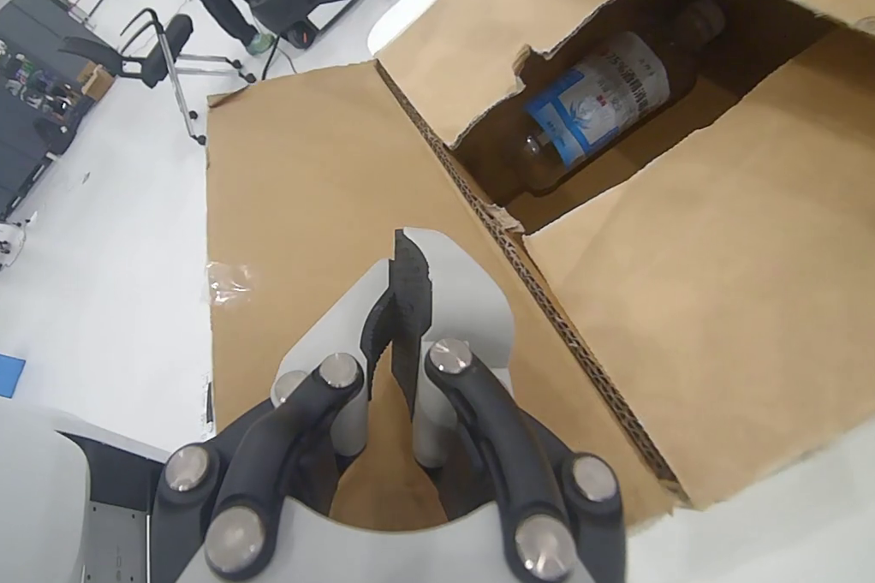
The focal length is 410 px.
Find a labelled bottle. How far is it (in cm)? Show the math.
Position in the image: (622, 84)
Edge pixels: (508, 163), (723, 13)
Apparent span = sqrt((723 - 508)^2 + (163 - 13)^2) = 262 px
Physical span ≈ 19.3 cm
Distance = focal length * physical span / apparent span = 410 * 19.3 / 262 = 30.2 cm
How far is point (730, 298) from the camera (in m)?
0.125
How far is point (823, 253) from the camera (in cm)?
11.4
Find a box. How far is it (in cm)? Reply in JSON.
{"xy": [747, 278], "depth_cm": 12.5}
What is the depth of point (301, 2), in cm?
186.2
